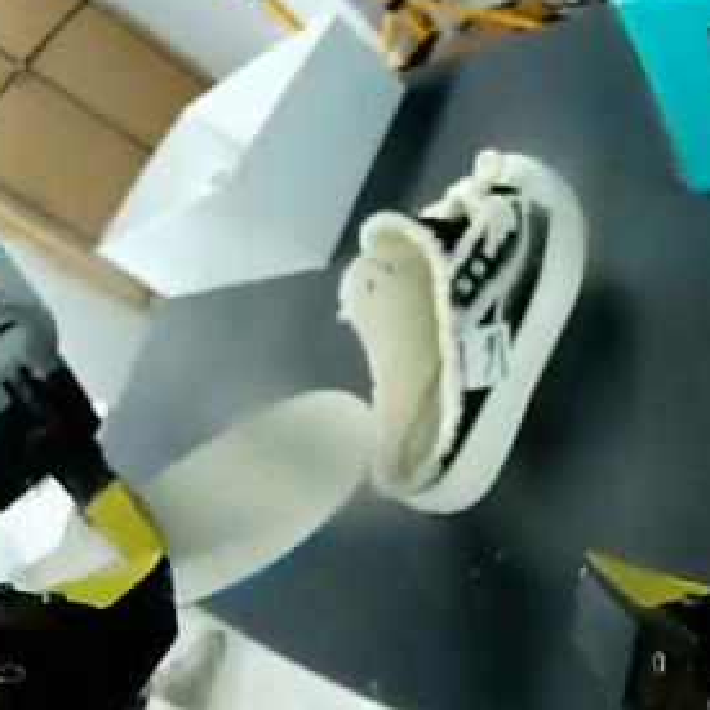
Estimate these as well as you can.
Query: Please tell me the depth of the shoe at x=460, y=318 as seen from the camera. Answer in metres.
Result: 0.293
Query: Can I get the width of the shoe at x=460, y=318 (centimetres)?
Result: 14.2
